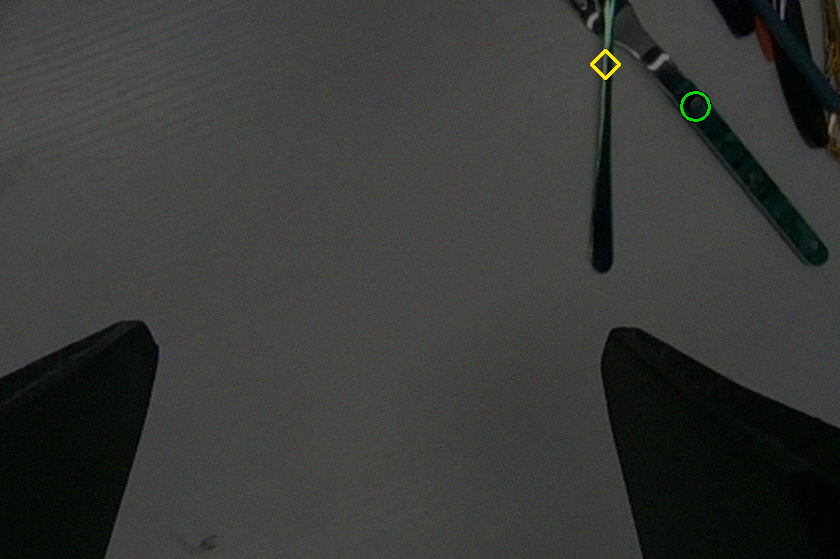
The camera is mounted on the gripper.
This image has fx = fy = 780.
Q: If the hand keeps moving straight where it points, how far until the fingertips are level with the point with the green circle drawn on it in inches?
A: Roughly 7.9 inches
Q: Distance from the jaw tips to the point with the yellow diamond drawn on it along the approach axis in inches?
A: Roughly 8.5 inches
